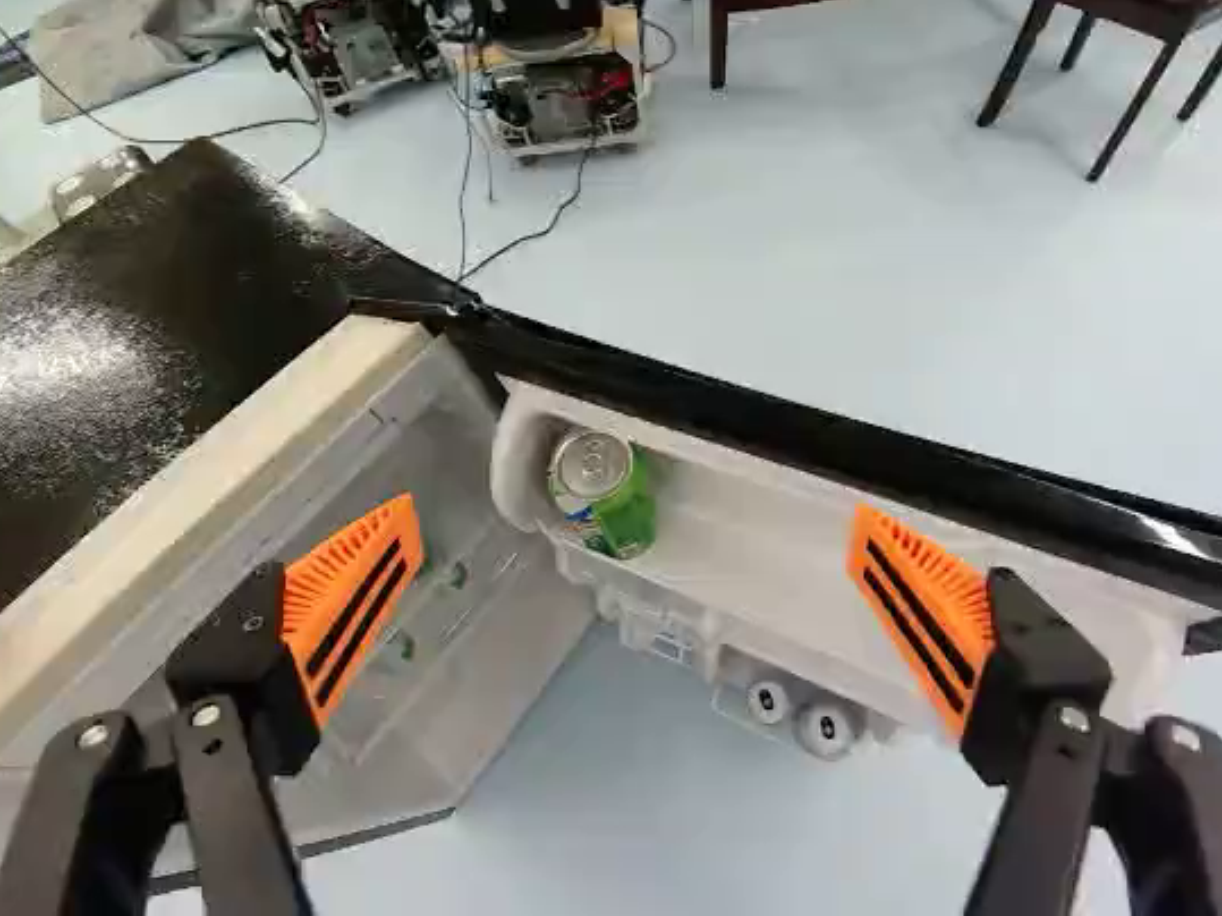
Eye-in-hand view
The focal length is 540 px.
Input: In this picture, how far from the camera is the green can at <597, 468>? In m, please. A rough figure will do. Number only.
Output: 0.35
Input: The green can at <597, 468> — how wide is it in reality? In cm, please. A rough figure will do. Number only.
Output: 6
